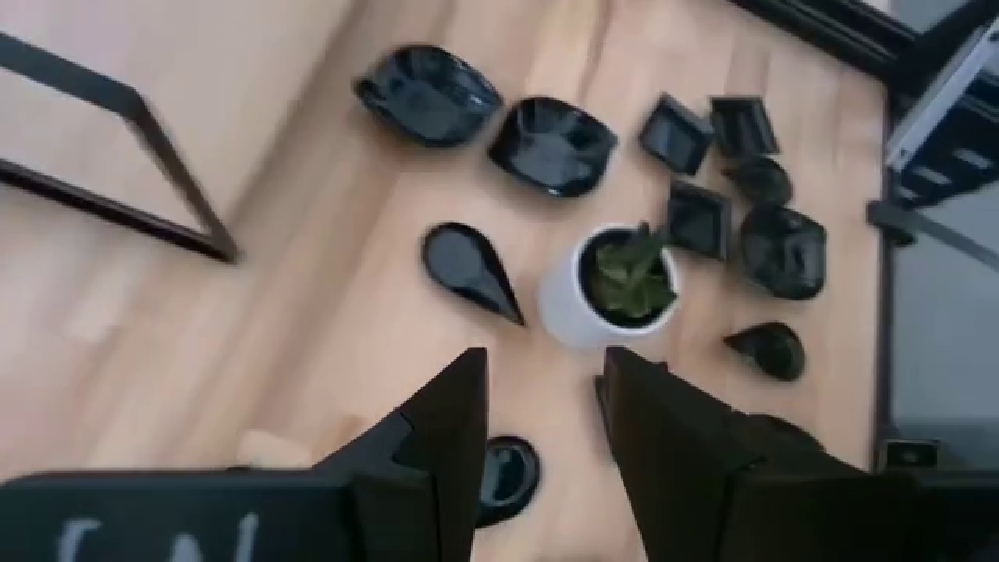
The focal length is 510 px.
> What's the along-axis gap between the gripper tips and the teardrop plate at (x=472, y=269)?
approximately 24.5cm
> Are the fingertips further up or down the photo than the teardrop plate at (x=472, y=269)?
down
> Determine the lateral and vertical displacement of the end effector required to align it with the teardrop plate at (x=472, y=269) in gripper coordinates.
left by 3.3cm / down by 5.6cm
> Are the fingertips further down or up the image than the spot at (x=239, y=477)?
up
